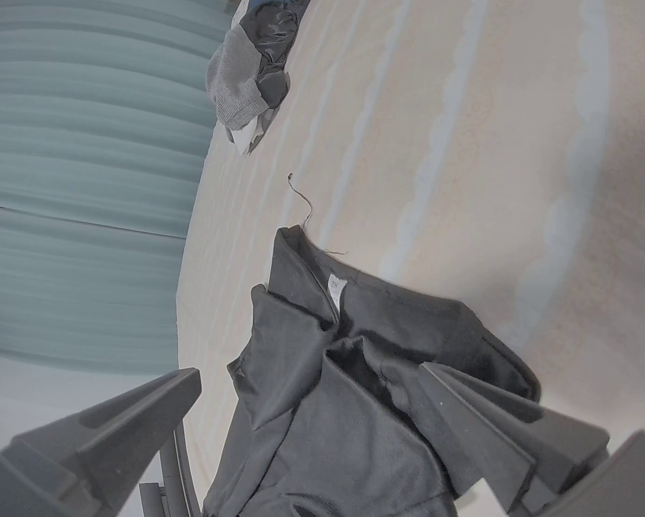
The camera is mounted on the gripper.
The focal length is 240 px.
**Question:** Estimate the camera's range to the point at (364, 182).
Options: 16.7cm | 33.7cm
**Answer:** 16.7cm

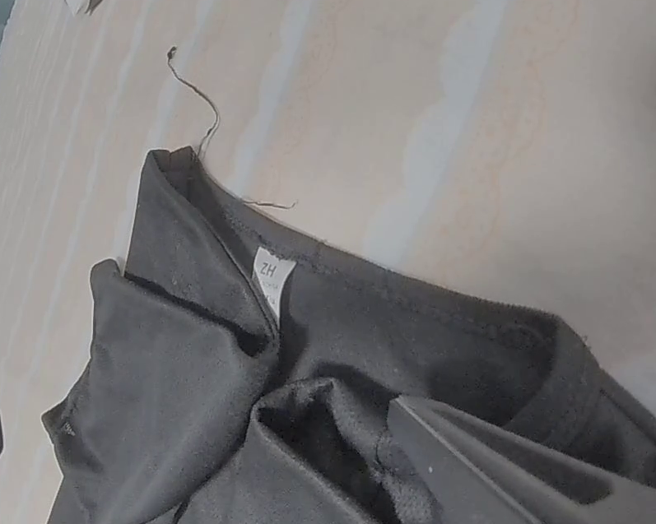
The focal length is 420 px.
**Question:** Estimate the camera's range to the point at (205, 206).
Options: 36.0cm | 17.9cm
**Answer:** 17.9cm

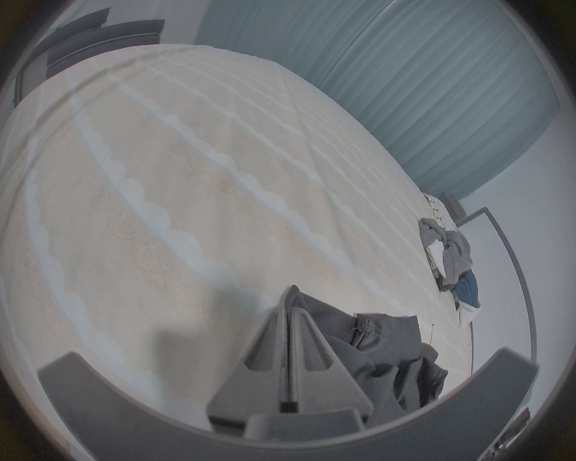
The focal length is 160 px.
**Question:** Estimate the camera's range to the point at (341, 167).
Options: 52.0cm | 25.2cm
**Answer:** 25.2cm

